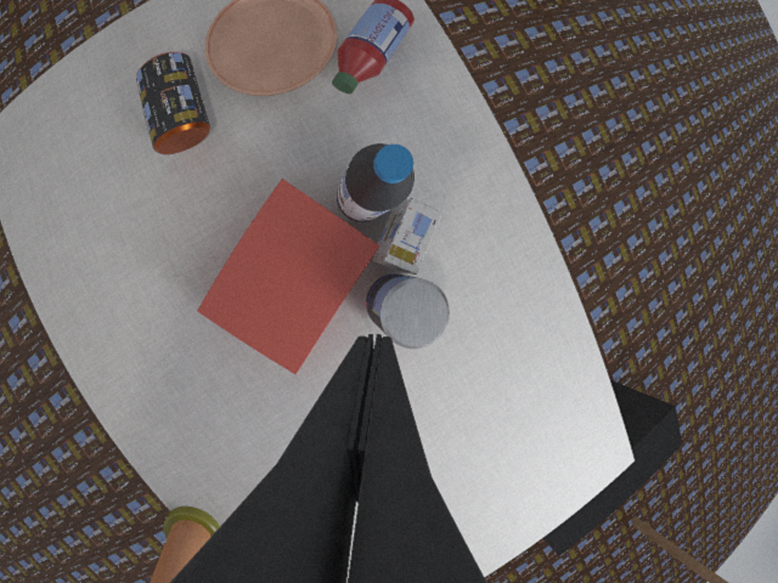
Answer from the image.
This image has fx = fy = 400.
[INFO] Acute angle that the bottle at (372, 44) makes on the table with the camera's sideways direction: 64°
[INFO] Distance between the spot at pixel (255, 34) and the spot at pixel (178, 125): 7.2 inches
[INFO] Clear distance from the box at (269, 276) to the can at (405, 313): 1.0 inches
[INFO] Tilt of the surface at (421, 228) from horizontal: 0°
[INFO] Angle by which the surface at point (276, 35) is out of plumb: 90°
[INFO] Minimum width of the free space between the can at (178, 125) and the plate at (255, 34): 0.8 inches
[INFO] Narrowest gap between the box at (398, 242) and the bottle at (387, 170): 0.4 inches
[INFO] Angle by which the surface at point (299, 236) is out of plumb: 90°
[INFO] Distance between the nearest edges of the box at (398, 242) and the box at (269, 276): 0.2 inches
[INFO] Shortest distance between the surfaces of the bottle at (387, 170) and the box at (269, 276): 0.5 inches
